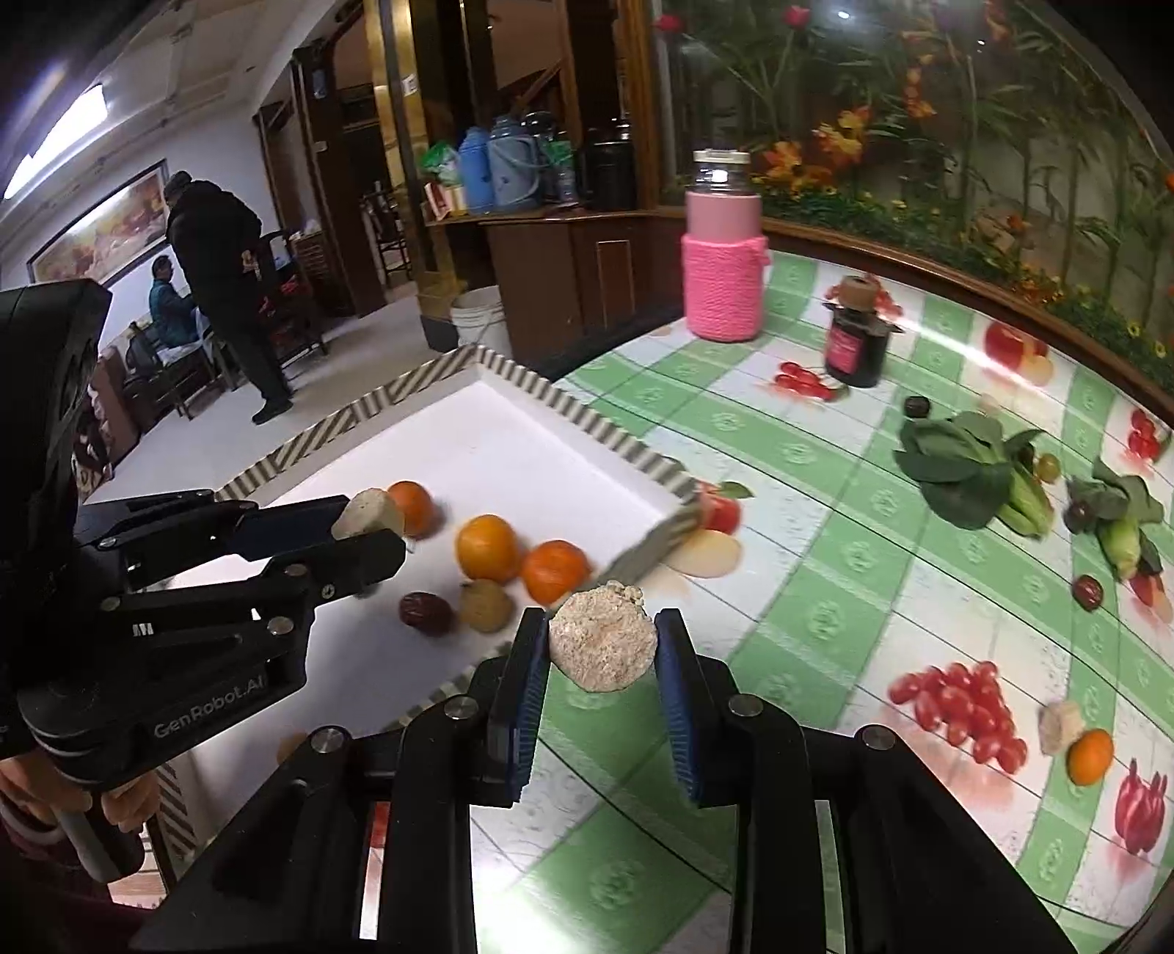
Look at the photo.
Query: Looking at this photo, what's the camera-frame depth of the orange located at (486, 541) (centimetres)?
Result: around 20.9cm
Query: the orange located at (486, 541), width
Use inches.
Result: around 1.3in
